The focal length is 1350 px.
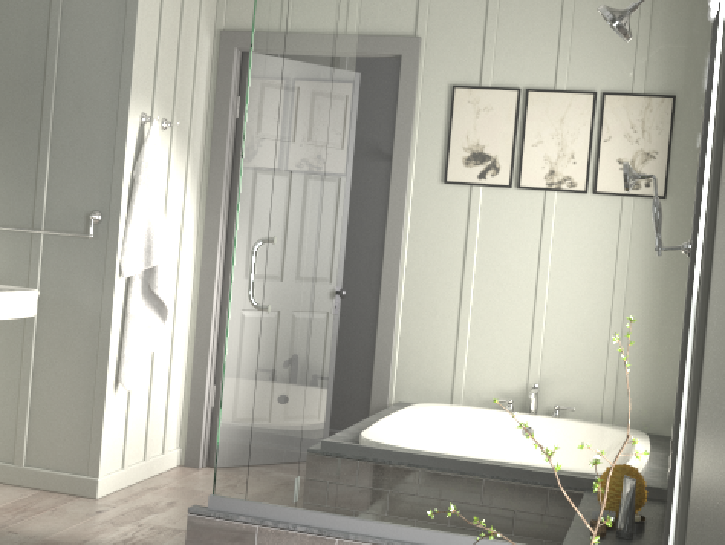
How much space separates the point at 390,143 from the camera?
3.60 meters

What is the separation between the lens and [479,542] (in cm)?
354

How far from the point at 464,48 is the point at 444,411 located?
0.94m

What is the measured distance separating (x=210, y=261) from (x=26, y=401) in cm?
129

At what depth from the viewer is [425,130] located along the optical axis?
3.58 m

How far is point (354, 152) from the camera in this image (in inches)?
142

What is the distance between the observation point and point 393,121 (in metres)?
3.59

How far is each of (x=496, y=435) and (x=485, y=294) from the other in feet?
1.19

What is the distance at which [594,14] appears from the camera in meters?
3.48

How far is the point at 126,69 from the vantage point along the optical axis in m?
5.74

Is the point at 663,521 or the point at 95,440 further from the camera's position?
the point at 95,440

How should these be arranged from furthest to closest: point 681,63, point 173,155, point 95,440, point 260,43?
point 173,155 > point 95,440 > point 260,43 > point 681,63

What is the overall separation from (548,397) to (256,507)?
835mm

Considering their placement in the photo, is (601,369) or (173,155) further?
(173,155)

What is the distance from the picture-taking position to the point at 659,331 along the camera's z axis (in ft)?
11.3

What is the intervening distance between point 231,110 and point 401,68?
10.6ft

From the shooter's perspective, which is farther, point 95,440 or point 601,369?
point 95,440

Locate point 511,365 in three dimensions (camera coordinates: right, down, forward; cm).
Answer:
(38, 24, 353)

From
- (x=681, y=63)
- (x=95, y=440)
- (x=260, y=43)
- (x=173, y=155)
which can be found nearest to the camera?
(x=681, y=63)

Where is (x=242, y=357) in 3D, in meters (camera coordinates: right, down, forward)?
(-0.33, 0.23, 3.70)

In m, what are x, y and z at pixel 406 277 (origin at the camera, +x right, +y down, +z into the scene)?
(0.11, 0.01, 3.59)

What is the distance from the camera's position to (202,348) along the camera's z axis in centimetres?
673

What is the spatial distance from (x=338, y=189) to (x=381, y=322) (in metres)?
0.37
